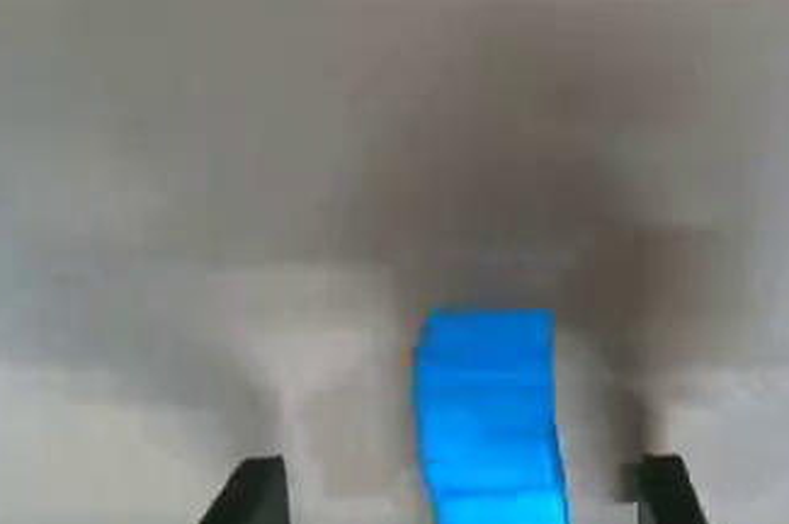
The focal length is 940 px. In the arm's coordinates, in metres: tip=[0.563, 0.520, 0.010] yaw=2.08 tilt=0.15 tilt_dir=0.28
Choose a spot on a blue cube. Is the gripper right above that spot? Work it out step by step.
Blue cube: pixel (491, 459)
Going straight down, the gripper lands at: (468, 485)
Gap right in the picture ~ 0.006 m
Gap up in the picture ~ 0.021 m
Picture right, in the arm's axes = (cos(yaw), sin(yaw)) = (cos(2.08), sin(2.08)) = (-0.487, 0.873)
Picture up, in the arm's axes = (-sin(yaw), cos(yaw)) = (-0.873, -0.487)
Move = gap right * picture right + gap up * picture up = 0.006 * (-0.487, 0.873) + 0.021 * (-0.873, -0.487) = (-0.021, -0.005) m
New position = tip + move = (0.563, 0.520) + (-0.021, -0.005) = (0.542, 0.515) m
Distance to move = sqrt((-0.021)**2 + (-0.005)**2) = 0.022 m
Lined up (within 0.02 m)? 0.022 >= 0.02, so no
